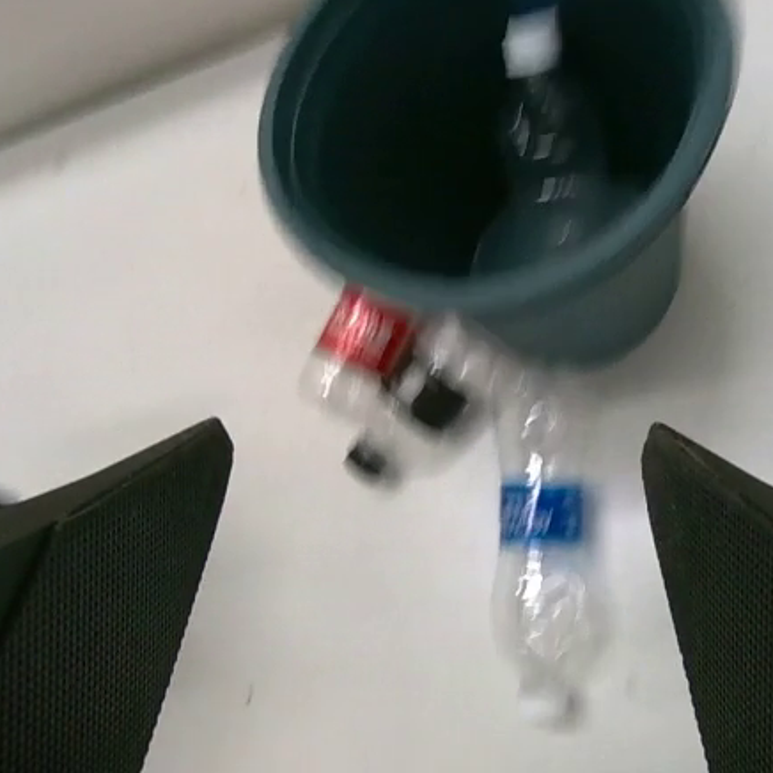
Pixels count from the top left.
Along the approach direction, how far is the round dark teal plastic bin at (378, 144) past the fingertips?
29.9 cm
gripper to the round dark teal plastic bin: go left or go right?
left
